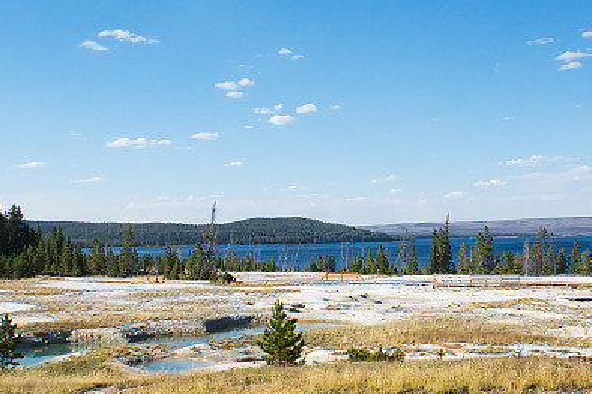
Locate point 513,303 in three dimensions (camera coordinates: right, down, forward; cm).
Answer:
(2199, 1075, 5486)

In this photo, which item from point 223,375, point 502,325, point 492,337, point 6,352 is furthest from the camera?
point 502,325

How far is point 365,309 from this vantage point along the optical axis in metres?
53.0

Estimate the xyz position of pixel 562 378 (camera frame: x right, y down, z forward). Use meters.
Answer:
(7.32, 4.97, 14.76)

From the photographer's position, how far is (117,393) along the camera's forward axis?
19458mm

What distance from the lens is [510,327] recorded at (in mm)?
38492

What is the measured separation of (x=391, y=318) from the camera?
46.6m

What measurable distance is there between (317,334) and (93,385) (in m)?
20.0

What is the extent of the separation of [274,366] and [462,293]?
50018 mm

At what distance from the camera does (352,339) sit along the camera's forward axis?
119 ft

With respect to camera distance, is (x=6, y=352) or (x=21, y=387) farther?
(x=6, y=352)

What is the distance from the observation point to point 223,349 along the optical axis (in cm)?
3550

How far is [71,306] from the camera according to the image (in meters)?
56.9

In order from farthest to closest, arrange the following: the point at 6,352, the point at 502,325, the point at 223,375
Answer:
the point at 502,325 → the point at 6,352 → the point at 223,375

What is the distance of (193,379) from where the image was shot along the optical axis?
65.7 ft

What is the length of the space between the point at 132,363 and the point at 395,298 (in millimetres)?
36671

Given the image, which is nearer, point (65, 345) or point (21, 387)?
point (21, 387)

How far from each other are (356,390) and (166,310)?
40.3 metres

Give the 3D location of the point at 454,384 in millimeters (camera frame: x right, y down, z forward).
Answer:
(4491, 5276, 15374)

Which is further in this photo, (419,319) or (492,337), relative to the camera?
(419,319)

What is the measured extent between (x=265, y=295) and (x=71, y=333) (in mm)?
25637

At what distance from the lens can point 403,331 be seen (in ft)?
119

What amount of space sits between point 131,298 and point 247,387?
49261 millimetres
